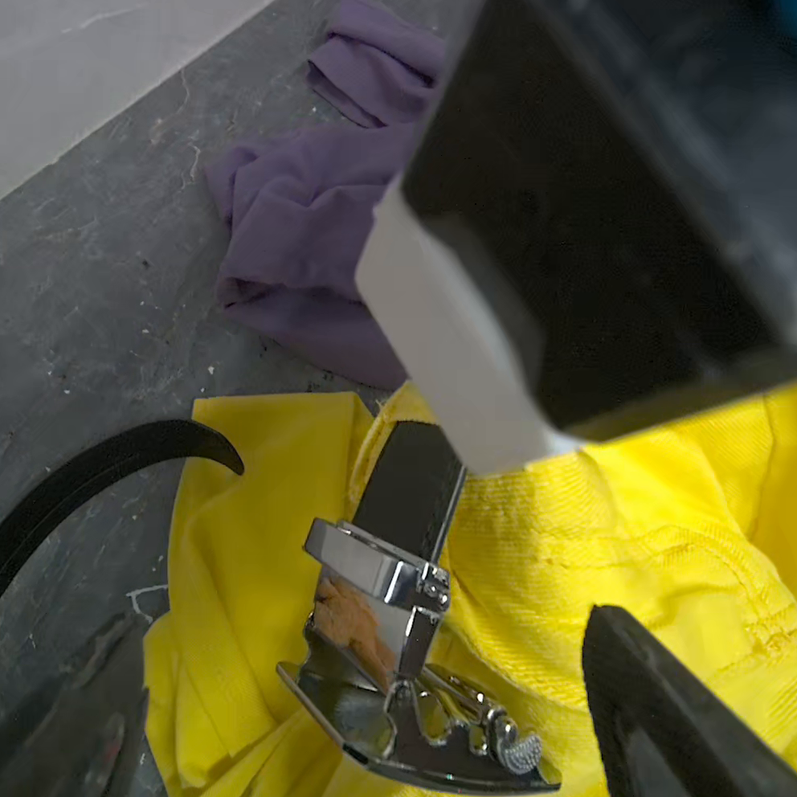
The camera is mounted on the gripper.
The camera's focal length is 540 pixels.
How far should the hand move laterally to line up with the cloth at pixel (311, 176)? Estimate: 4.7 cm to the left.
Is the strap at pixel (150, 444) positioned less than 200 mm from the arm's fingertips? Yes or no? no
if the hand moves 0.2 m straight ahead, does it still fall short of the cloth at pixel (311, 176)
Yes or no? yes
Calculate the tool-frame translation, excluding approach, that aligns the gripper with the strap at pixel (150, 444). It's 15.9 cm to the left and 15.5 cm down.
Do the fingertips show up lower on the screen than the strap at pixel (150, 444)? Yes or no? Yes.
